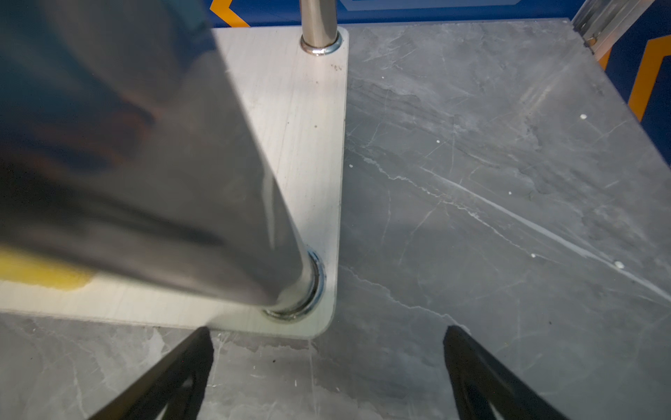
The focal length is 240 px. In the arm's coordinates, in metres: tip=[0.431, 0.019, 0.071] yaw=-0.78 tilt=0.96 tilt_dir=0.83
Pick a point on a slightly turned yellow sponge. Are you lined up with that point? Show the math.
Slightly turned yellow sponge: pixel (57, 277)
Spot straight below the gripper: (324, 337)
Error right in the image: about -0.101 m
Error up in the image: about 0.020 m
Image right, in the arm's axes = (cos(yaw), sin(yaw)) = (cos(-0.78), sin(-0.78)) = (0.711, -0.703)
Image up, in the arm's axes = (-sin(yaw), cos(yaw)) = (0.703, 0.711)
Move = error right * image right + error up * image up = -0.101 * (0.711, -0.703) + 0.020 * (0.703, 0.711) = (-0.058, 0.085) m
New position = tip + move = (0.431, 0.019) + (-0.058, 0.085) = (0.373, 0.104) m
Length of the move = sqrt((-0.058)^2 + 0.085^2) = 0.103 m
Lined up (within 0.02 m)? 0.103 >= 0.02, so no
